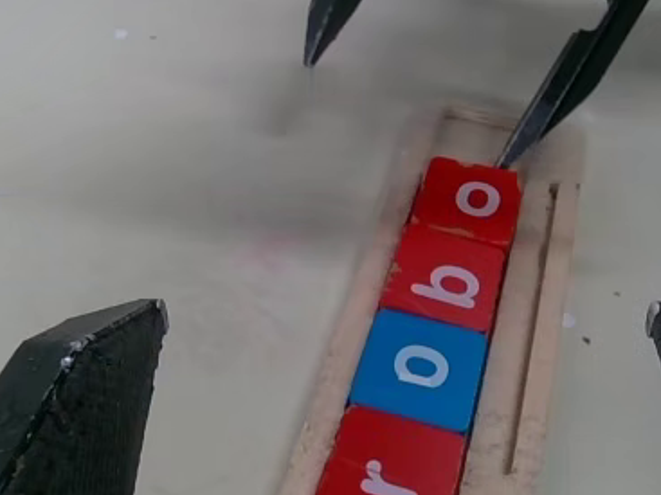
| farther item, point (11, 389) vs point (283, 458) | Point (283, 458). |
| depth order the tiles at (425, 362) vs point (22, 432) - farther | The tiles at (425, 362). |
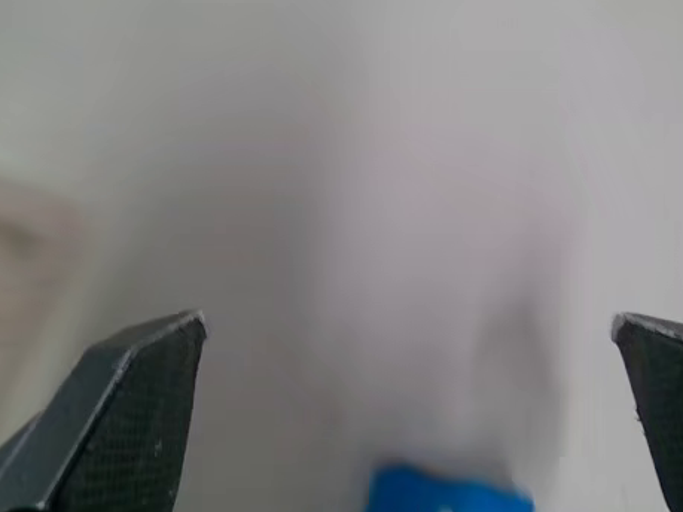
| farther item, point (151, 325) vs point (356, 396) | Point (356, 396). |
